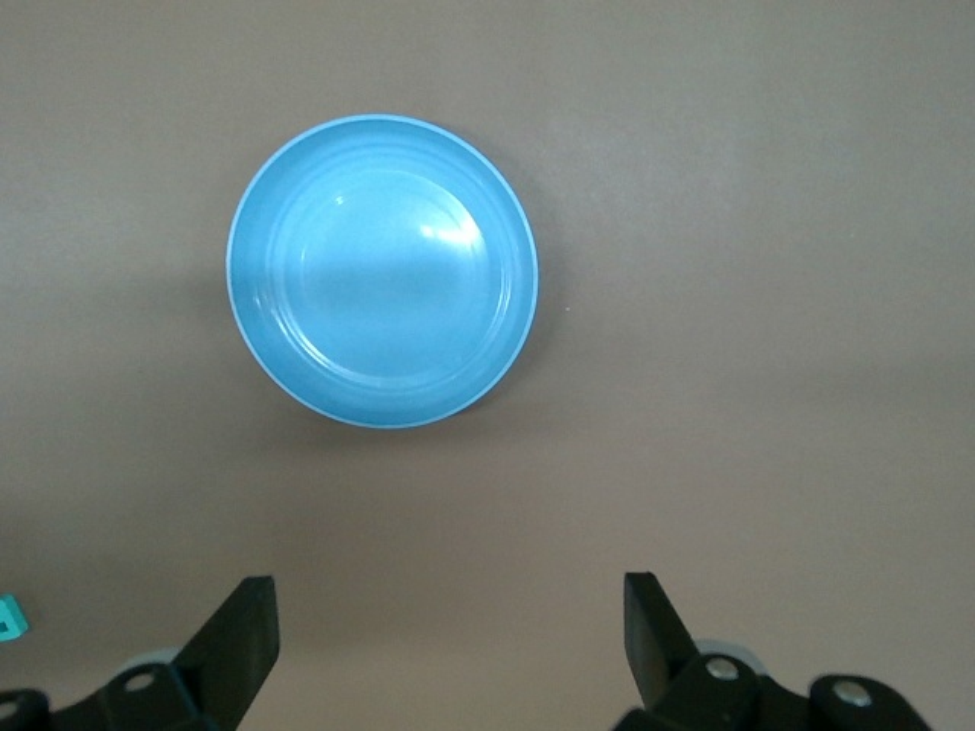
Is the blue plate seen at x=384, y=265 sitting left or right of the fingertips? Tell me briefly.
The lateral correction needed for the blue plate seen at x=384, y=265 is to the left.
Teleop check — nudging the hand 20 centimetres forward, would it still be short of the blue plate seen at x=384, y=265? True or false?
true
